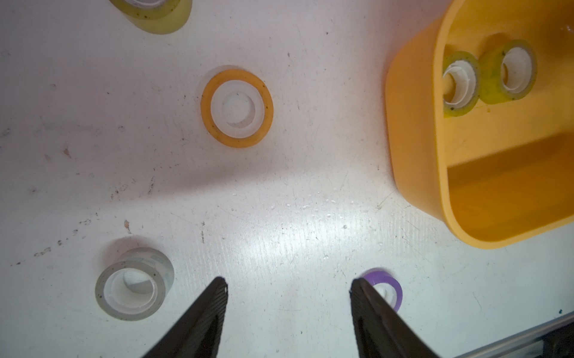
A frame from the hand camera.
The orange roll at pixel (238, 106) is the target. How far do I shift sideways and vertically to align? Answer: left 1.5 inches, then up 2.5 inches
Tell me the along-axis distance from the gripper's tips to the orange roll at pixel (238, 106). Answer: ~4.0 inches
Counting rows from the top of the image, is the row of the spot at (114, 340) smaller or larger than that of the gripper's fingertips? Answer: larger
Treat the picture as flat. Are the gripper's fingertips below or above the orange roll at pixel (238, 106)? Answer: below
